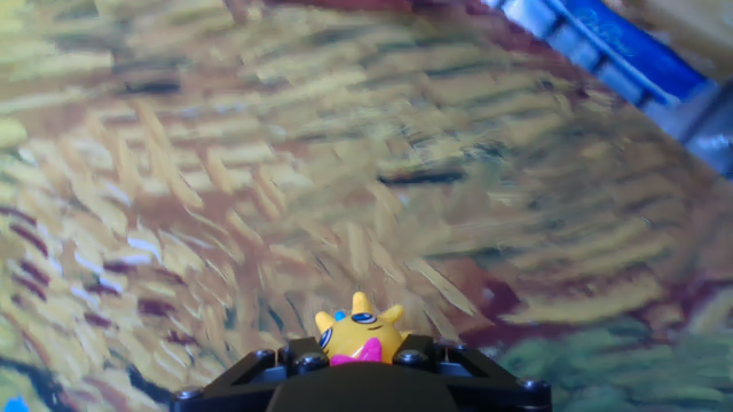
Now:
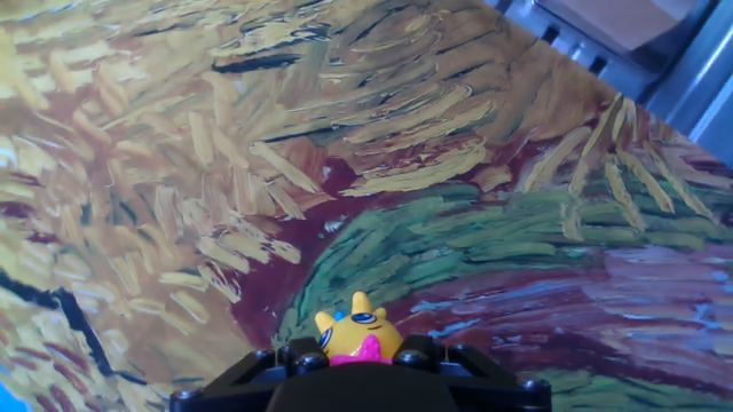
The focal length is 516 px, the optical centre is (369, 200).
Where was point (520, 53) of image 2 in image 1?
[702, 189]
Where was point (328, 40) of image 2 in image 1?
[500, 159]
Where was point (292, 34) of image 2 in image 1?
[461, 149]
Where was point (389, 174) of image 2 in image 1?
[554, 302]
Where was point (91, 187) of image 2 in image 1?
[238, 290]
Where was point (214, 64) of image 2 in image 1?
[380, 175]
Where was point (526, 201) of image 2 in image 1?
[695, 343]
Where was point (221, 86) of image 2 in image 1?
[384, 197]
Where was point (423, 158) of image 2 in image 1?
[591, 288]
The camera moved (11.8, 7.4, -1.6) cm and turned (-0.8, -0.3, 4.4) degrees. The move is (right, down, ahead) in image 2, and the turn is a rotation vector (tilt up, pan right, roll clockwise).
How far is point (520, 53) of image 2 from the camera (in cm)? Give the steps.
In image 1: (702, 189)
Lens distortion: small
Without the rotation = (702, 189) rotated by (0.8, 0.3, -4.4) degrees = (704, 156)
Parallax in x = 704 - 520 = 184 px
Pixels from centre = 704 - 369 = 335 px
Depth = (focal length × move right - pixels from centre × move ahead) / parallax = (516 × 11.8 - 335 × (-1.6)) / 184 = (6088.8 - (-536)) / 184 = 6624.8 / 184 = 36.0 cm
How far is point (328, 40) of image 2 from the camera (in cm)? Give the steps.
In image 1: (500, 159)
Lens distortion: small
Without the rotation = (500, 159) rotated by (0.8, 0.3, -4.4) degrees = (499, 142)
Parallax in x = 499 - 328 = 171 px
Pixels from centre = 499 - 369 = 130 px
Depth = (focal length × move right - pixels from centre × move ahead) / parallax = (516 × 11.8 - 130 × (-1.6)) / 171 = (6088.8 - (-208)) / 171 = 6296.8 / 171 = 36.8 cm
